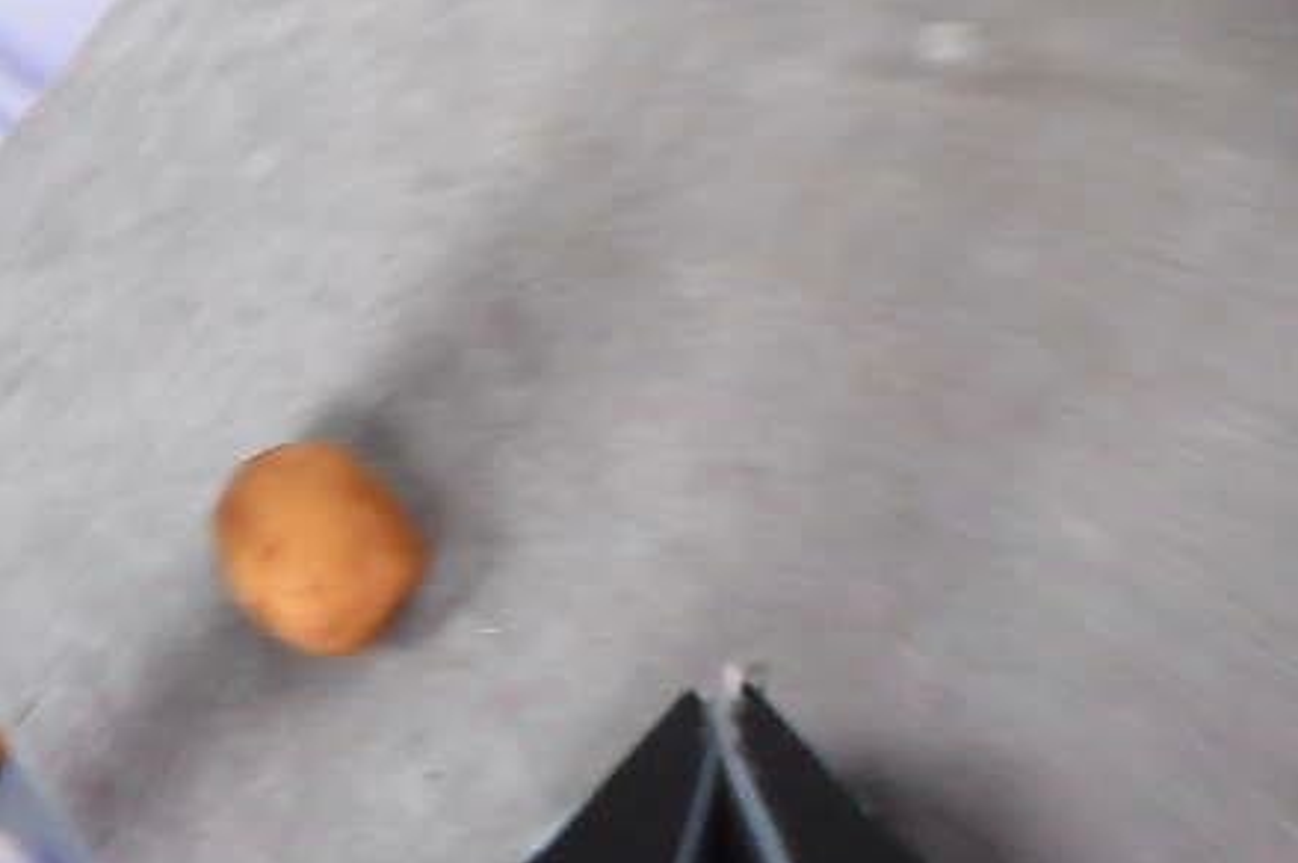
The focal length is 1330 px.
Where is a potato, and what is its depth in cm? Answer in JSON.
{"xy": [323, 554], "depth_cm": 43.6}
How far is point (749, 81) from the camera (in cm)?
50.1
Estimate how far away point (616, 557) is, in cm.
44.1
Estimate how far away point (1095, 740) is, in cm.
34.8
